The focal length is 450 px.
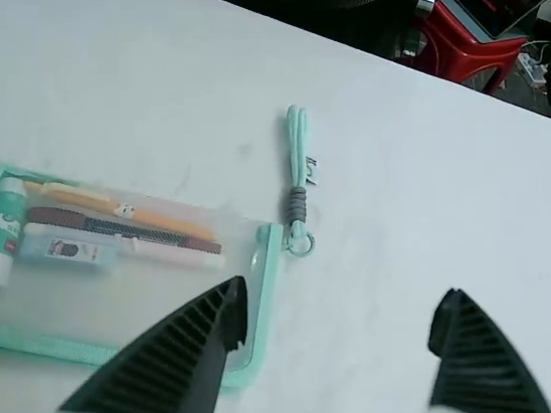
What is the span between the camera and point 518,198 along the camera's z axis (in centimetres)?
47.5

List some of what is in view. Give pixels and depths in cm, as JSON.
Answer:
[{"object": "eraser", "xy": [67, 249], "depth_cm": 32.6}]

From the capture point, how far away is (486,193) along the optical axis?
18.36 inches

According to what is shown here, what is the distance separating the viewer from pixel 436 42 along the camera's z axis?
3.902 feet

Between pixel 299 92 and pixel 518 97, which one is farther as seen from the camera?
pixel 518 97

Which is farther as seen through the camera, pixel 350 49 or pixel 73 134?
pixel 350 49

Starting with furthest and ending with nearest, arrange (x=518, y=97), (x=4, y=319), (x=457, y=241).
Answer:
(x=518, y=97)
(x=457, y=241)
(x=4, y=319)

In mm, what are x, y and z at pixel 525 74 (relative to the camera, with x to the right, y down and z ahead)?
(1008, -531, 1854)

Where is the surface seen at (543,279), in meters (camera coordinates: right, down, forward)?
(0.252, 0.069, 0.426)

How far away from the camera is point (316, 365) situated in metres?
0.329

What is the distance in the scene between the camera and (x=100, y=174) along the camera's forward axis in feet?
1.196

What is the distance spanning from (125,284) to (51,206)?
82 millimetres

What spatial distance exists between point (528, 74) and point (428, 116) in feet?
5.380

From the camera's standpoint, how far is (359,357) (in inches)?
13.38

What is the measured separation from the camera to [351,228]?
40.0 centimetres

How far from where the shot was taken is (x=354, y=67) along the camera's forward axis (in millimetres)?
515

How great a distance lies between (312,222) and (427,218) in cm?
11.8

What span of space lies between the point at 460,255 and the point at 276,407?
0.221 meters
